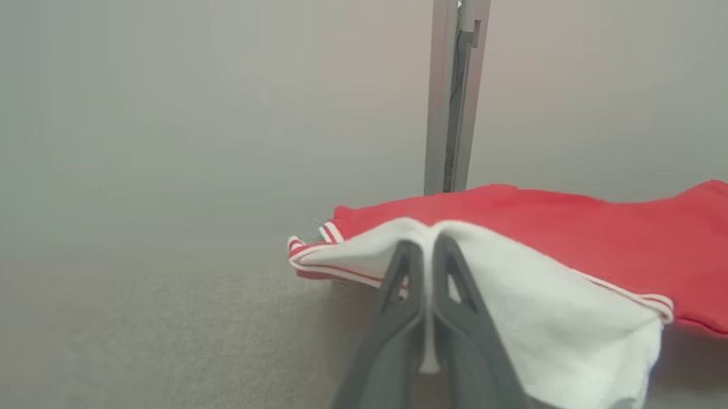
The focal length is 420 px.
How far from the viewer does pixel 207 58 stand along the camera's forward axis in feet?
1.859

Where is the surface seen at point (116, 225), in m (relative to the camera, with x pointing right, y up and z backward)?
(-0.370, -0.033, -0.692)

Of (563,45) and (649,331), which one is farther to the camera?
(563,45)

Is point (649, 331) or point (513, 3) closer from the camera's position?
point (649, 331)

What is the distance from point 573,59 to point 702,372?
47.7cm

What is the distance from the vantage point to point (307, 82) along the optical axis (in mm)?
583

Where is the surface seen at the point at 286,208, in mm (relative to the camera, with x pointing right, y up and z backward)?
(-118, -7, -681)

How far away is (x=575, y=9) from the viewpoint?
1.754 ft

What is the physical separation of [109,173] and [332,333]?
0.521m

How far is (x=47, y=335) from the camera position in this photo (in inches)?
11.21

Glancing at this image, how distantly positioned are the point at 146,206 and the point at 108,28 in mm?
249

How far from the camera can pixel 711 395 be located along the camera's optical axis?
205 mm

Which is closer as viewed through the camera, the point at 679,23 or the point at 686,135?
the point at 679,23

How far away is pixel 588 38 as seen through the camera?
21.74 inches

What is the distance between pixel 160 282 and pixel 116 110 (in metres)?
0.372

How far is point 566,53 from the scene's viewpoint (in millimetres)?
564

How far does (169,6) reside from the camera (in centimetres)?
53.7

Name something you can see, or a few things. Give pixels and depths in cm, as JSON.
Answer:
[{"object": "metal post", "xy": [460, 43], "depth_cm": 56.5}]
